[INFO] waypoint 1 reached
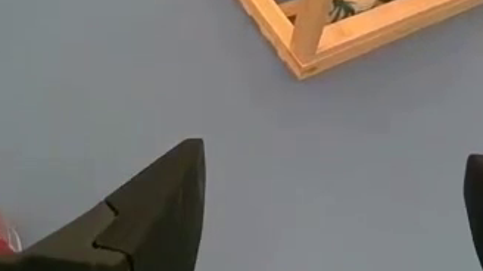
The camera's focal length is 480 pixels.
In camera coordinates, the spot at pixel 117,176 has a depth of 304mm.
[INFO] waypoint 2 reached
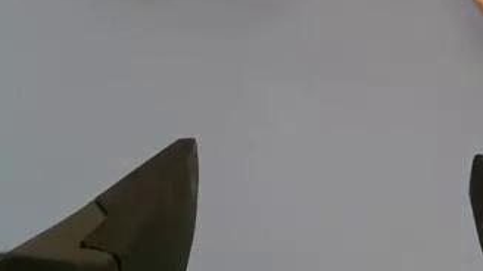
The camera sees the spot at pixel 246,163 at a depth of 322mm.
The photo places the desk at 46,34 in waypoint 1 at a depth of 354mm.
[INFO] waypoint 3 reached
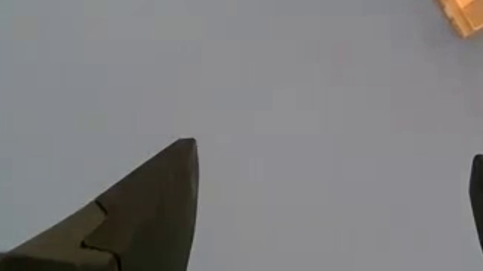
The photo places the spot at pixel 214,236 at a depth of 300mm.
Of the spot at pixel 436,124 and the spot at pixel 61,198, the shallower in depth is the spot at pixel 61,198.
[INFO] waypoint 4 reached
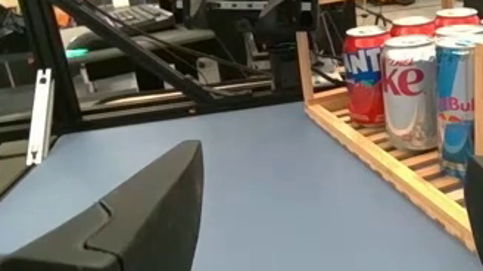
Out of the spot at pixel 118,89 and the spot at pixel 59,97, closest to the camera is the spot at pixel 59,97.
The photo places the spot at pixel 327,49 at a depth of 793mm.
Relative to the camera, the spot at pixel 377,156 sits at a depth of 498mm.
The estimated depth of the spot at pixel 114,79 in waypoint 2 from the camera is 333mm.
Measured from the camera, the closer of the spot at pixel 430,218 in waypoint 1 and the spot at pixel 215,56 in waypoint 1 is the spot at pixel 430,218 in waypoint 1.
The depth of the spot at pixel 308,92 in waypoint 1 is 347mm.
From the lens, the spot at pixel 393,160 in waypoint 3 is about 329mm away.
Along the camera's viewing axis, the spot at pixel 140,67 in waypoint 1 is 347mm out.
